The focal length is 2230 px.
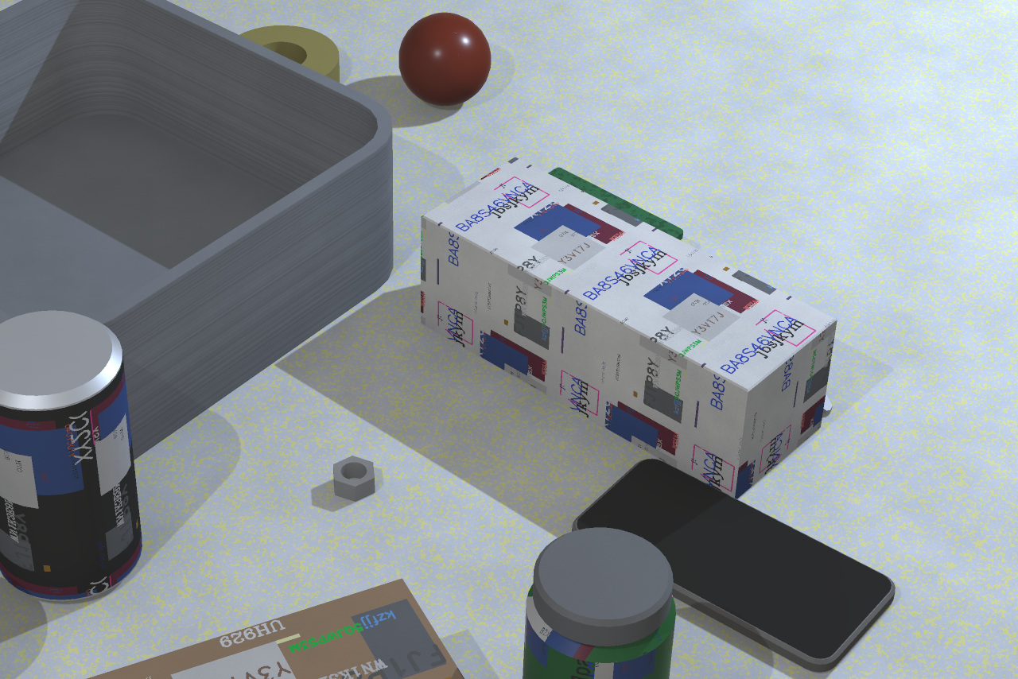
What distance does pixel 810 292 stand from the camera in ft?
3.951

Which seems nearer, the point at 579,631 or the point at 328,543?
the point at 579,631

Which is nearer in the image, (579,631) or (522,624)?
(579,631)

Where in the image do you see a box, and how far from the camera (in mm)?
[626,324], 1064 mm

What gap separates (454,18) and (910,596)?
0.472m

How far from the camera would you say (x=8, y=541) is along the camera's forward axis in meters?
0.990

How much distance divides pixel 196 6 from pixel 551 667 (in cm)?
66.6

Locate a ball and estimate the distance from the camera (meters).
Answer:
(444, 59), 1.299 meters

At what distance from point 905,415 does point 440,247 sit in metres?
0.251

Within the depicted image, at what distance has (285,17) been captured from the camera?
141.3 cm

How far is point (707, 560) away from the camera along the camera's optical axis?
102.9 cm

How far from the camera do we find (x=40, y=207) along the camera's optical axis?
1240mm

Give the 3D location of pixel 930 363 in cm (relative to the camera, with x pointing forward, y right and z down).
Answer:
(115.9, 21.9, 1.3)

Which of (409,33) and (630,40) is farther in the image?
(630,40)

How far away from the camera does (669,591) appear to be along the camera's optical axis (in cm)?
88.5

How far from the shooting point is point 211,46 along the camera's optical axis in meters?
1.231

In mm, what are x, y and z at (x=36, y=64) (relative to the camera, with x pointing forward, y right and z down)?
(1265, -269, -157)

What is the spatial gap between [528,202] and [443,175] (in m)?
0.150

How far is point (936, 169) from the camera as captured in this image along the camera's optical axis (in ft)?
4.264
